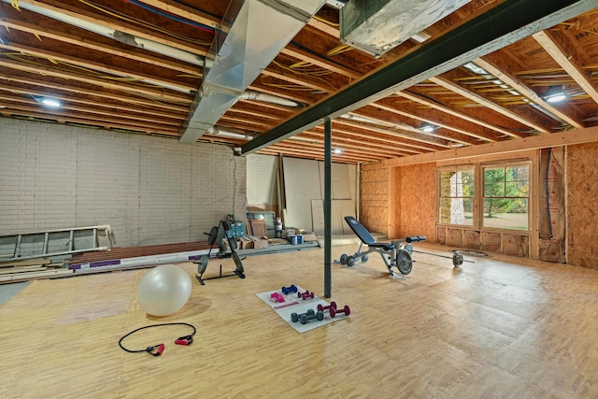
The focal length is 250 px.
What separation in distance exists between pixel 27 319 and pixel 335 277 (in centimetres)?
380

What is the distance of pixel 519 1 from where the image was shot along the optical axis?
63.2 inches

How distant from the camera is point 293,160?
814cm

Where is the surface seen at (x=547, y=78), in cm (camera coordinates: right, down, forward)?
(297, -144, 303)

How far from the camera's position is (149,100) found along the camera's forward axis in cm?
372

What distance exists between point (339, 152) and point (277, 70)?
4930 mm

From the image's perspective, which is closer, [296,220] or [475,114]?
[475,114]

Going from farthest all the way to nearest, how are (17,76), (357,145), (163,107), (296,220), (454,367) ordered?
(296,220)
(357,145)
(163,107)
(17,76)
(454,367)

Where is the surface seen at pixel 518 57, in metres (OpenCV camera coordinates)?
(2.39, -1.55, 2.77)

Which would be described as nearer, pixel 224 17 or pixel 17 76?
pixel 224 17

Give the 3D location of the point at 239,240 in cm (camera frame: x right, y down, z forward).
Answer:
(-141, 98, 602)

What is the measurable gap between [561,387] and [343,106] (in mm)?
3080

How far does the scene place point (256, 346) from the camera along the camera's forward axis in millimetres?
2217

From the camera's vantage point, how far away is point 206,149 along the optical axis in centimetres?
636

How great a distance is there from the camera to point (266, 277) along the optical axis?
423 centimetres

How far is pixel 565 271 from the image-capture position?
4.64 meters

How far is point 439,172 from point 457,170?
0.48 meters

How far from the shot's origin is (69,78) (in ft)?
9.63

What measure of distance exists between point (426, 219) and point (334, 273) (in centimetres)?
474

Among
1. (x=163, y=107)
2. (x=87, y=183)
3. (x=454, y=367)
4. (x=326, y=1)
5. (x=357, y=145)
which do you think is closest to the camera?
(x=326, y=1)

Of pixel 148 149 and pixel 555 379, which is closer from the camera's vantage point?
pixel 555 379

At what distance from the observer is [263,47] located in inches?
79.4

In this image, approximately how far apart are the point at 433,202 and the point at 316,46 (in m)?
6.62
